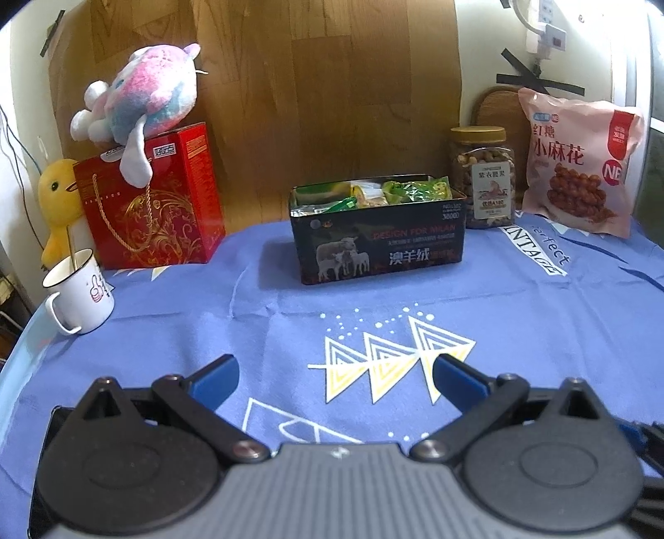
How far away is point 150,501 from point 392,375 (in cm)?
22.3

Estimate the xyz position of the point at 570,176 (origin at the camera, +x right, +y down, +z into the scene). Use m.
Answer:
(0.373, -0.177, 0.376)

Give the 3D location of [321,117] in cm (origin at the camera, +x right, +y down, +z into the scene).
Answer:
(-3.0, -26.1, 43.0)

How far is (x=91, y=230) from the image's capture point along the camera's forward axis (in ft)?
1.217

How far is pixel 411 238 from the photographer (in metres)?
0.338

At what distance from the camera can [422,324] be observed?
0.928 feet

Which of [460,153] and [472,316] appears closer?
[472,316]

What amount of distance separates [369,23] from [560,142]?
0.351m

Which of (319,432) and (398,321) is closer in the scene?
(319,432)

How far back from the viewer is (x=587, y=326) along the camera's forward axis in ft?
0.804

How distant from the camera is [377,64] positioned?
378 mm

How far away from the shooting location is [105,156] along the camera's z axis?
1.017ft

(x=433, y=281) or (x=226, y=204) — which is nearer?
(x=433, y=281)

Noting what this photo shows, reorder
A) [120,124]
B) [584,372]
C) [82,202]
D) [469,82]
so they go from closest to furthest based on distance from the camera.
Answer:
[584,372]
[120,124]
[82,202]
[469,82]

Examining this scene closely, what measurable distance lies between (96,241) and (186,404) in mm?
480

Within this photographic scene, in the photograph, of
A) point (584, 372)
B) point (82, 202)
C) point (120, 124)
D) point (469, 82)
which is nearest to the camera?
point (584, 372)

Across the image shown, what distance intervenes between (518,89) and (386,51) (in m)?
0.247

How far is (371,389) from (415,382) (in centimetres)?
3.6

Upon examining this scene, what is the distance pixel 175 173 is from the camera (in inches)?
13.51

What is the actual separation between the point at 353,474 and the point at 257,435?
18.3cm

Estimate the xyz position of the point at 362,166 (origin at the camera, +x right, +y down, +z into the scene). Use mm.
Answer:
(35, -196, 485)

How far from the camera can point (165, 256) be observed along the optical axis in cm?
41.0

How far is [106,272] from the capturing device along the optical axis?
1.302ft
